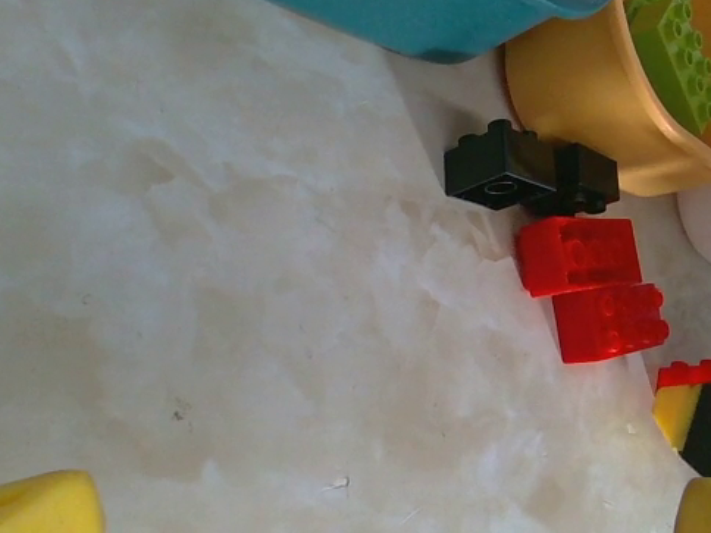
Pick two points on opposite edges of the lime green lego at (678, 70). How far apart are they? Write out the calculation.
True size ≈ 7.0 cm
Endpoints: (655, 0), (700, 133)
Apparent size = √((700 - 655)² + (133 - 0)²) = 140 px
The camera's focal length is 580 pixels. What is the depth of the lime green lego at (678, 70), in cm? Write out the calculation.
Distance = focal length · true size / apparent size = 580 · 7.0 / 140 = 29.0 cm
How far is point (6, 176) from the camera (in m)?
0.14
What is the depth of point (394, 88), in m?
0.23
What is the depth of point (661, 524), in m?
0.30
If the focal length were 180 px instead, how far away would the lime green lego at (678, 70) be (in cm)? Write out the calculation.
Distance = focal length · true size / apparent size = 180 · 7.0 / 140 = 9.0 cm
